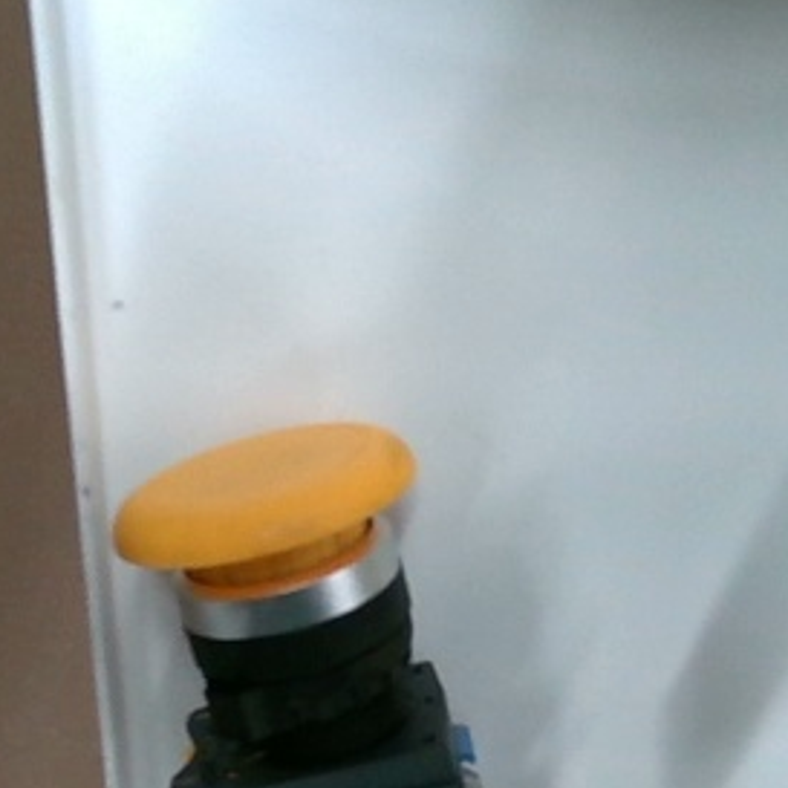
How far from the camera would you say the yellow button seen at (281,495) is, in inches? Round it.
8 inches.
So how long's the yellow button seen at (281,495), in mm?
59 millimeters.
